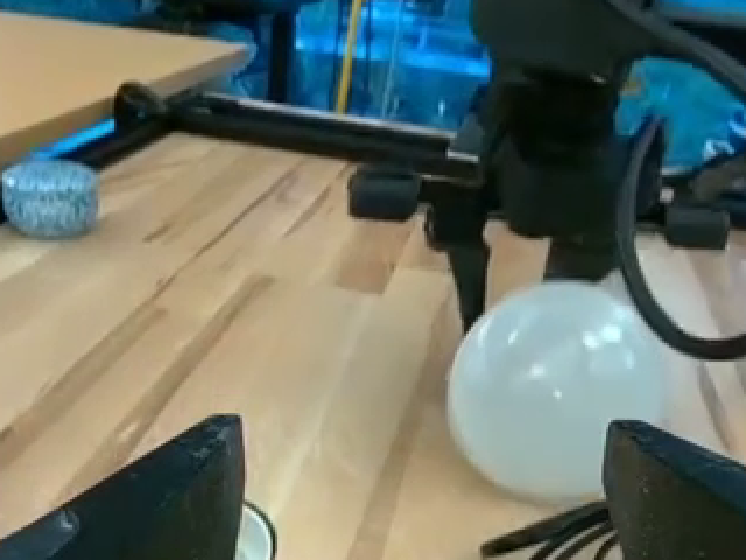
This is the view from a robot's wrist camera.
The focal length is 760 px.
The direction from the small blue patterned cup @ column 50, row 187 to the bulb @ column 558, row 365 in the image: down or up?
1) up
2) down
2) down
Is the small blue patterned cup @ column 50, row 187 too wide to fit between gripper fingers opened all the way to 3 centimeters?
1) No
2) Yes
2) Yes
Judging by depth from the camera, is the bulb @ column 558, row 365 farther or closer than the small blue patterned cup @ column 50, row 187?
1) closer
2) farther
1) closer
